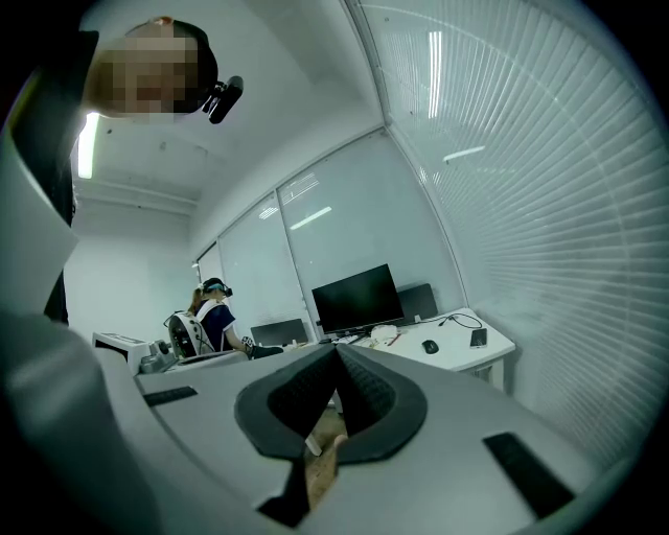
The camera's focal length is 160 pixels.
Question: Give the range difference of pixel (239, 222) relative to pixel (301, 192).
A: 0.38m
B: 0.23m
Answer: A: 0.38m

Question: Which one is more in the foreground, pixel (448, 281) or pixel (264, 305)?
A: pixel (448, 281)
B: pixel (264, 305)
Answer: A: pixel (448, 281)

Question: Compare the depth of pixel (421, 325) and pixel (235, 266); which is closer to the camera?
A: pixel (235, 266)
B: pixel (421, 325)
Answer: B: pixel (421, 325)

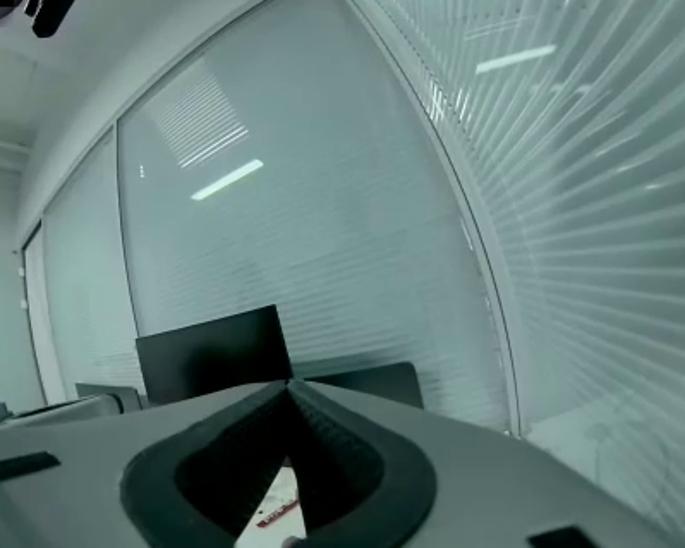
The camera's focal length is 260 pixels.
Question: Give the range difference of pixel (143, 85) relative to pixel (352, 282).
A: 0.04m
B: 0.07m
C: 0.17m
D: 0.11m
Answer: C: 0.17m

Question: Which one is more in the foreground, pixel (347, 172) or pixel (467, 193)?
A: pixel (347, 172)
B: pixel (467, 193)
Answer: B: pixel (467, 193)

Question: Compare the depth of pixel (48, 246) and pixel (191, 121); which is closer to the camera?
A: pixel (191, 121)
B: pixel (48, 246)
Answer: A: pixel (191, 121)

